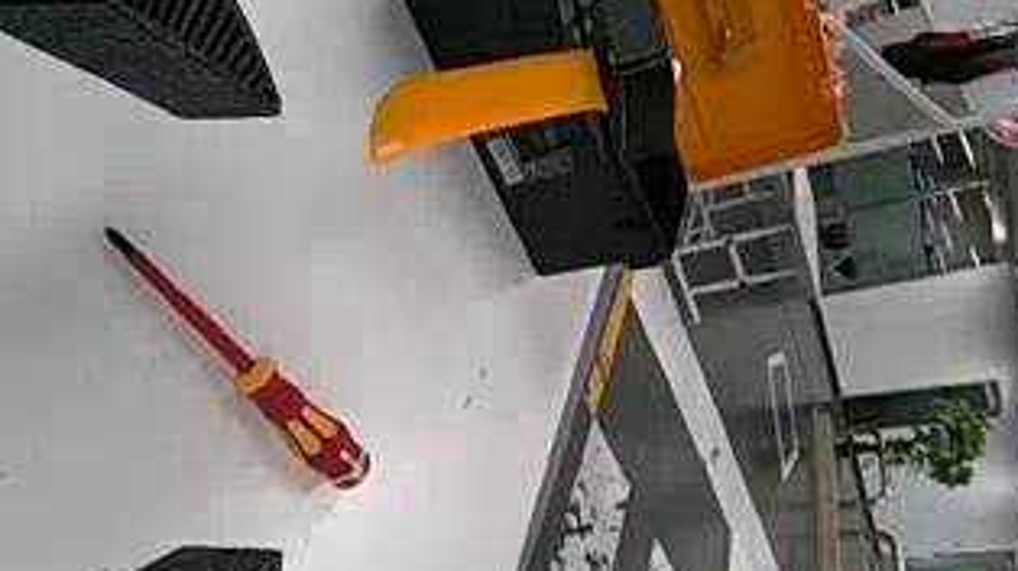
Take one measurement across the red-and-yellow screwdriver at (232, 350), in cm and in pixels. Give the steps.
True size ≈ 19.1 cm
Edges: (109, 227), (359, 477)
Size in pixels = √((359 − 109)² + (477 − 227)²) = 354 px
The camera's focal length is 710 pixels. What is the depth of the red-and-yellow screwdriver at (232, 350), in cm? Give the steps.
Depth = focal length × true size / size in pixels = 710 × 19.1 / 354 = 38.3 cm
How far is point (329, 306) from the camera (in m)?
0.48
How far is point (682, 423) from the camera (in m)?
3.58
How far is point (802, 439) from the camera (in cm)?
703.6
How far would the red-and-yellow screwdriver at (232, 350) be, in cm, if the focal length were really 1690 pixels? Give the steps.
Depth = focal length × true size / size in pixels = 1690 × 19.1 / 354 = 91.2 cm
